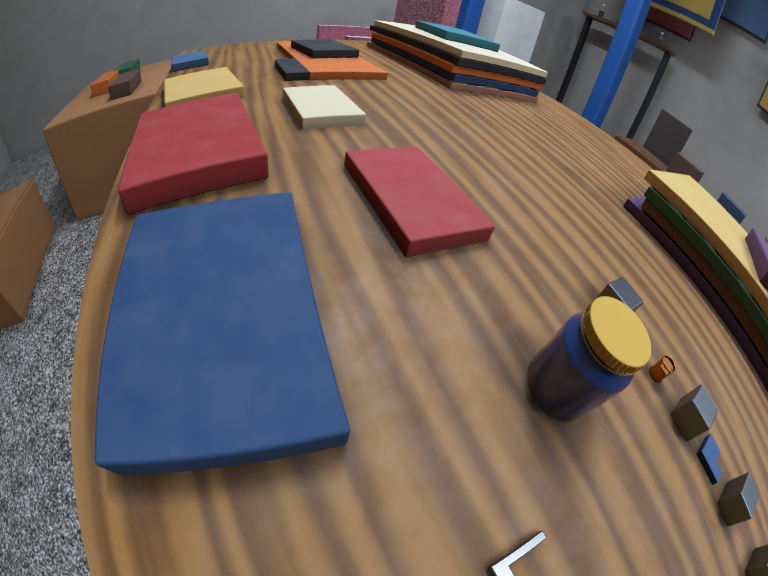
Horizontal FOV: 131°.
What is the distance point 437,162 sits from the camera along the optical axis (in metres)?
0.514

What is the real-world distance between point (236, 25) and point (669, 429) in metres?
3.448

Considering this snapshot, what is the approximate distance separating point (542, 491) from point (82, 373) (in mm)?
397

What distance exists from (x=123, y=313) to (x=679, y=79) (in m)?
4.934

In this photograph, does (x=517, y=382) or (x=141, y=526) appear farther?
(x=517, y=382)

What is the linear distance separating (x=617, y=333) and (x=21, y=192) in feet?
7.122

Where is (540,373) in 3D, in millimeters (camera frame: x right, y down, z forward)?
(129, 71, 251)

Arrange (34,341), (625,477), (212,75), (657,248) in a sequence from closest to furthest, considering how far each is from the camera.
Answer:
1. (625,477)
2. (657,248)
3. (212,75)
4. (34,341)

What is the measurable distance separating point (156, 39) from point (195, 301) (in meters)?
3.205

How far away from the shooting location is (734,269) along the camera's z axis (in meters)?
0.364

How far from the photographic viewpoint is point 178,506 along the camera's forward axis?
16.5 centimetres

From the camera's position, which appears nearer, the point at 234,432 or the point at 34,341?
the point at 234,432

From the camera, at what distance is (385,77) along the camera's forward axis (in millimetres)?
821

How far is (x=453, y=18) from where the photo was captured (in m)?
1.762

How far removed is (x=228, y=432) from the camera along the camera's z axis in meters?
0.179

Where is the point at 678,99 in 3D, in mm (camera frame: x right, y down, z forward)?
(3500, -2240, 2442)

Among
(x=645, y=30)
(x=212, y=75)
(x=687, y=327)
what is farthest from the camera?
(x=645, y=30)

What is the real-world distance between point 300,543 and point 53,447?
49.18 inches

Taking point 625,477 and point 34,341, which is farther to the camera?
point 34,341

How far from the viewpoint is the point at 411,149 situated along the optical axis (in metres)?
0.478

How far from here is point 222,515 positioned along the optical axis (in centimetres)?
17.0

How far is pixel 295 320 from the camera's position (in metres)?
0.241

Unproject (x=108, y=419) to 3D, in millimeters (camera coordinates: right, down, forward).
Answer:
(-186, 89, 161)
